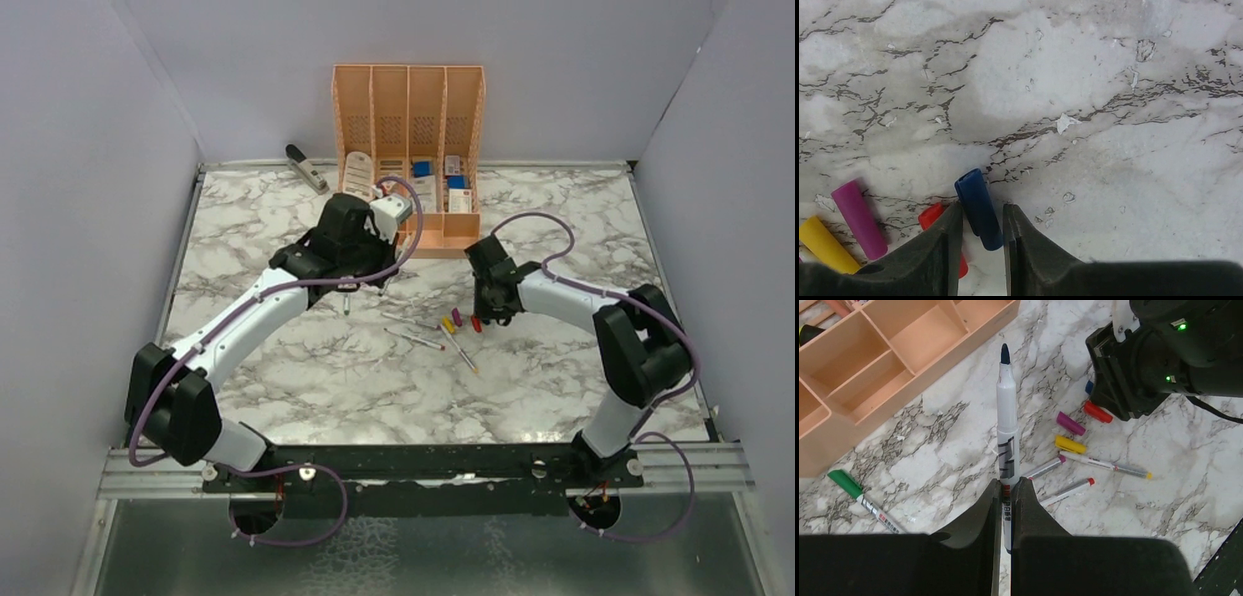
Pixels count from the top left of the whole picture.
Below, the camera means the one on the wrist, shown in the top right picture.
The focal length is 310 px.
measured fingertip distance to the blue cap at pixel 979,208: 6 millimetres.
